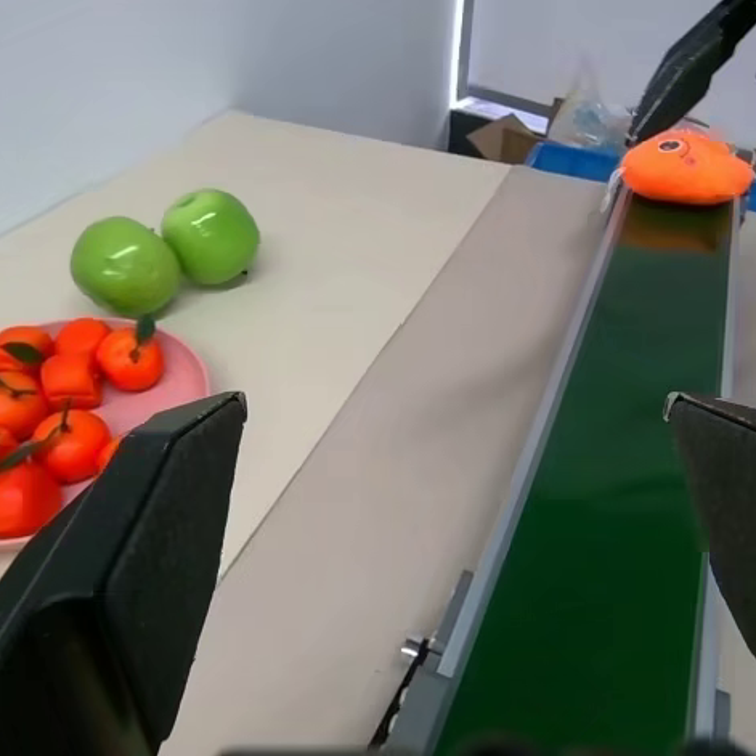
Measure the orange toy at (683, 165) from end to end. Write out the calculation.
Actual size: about 11.0 cm
Edge pixels: (620, 160), (753, 172)
Size in pixels = sqrt((753 - 620)^2 + (172 - 160)^2) = 134 px
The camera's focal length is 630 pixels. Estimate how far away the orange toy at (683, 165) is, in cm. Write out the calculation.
Depth = focal length * actual size / size in pixels = 630 * 11.0 / 134 = 51.7 cm
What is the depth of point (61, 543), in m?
0.062
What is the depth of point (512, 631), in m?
0.235
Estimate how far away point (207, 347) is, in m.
0.467
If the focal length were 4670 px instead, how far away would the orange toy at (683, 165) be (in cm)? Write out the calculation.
Depth = focal length * actual size / size in pixels = 4670 * 11.0 / 134 = 383.4 cm
